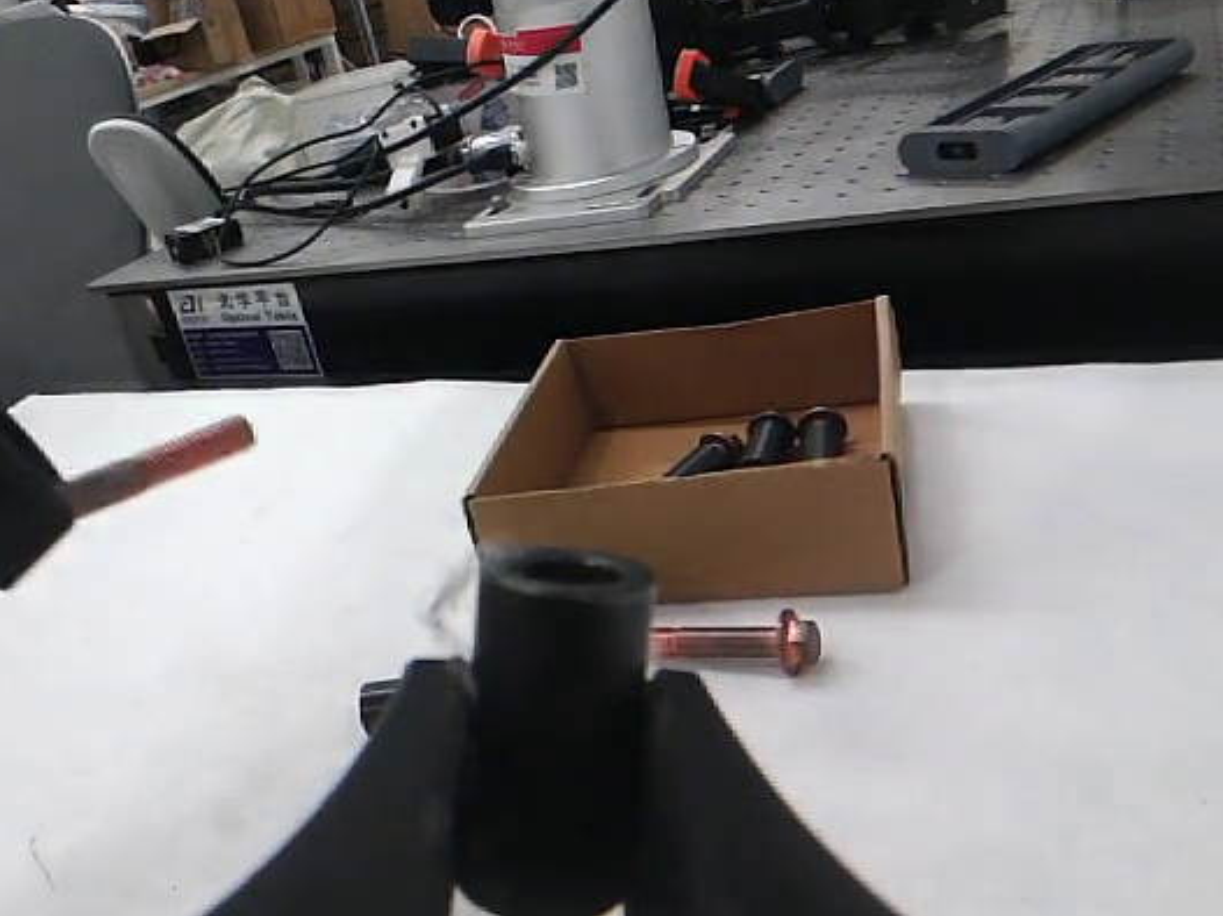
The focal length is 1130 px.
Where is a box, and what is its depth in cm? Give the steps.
Pixel: (705, 545)
Edge pixels: (479, 470), (902, 444)
Span in the image = √((902 − 479)² + (470 − 444)²) = 424 px
True span ≈ 14.9 cm
Distance = focal length × true span / span in the image = 1130 × 14.9 / 424 = 39.7 cm
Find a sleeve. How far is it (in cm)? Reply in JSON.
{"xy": [559, 610], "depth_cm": 10.7}
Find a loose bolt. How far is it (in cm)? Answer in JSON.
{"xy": [733, 638], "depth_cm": 35.3}
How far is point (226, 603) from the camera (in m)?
0.468
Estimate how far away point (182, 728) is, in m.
0.395
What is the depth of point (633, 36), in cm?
65.2
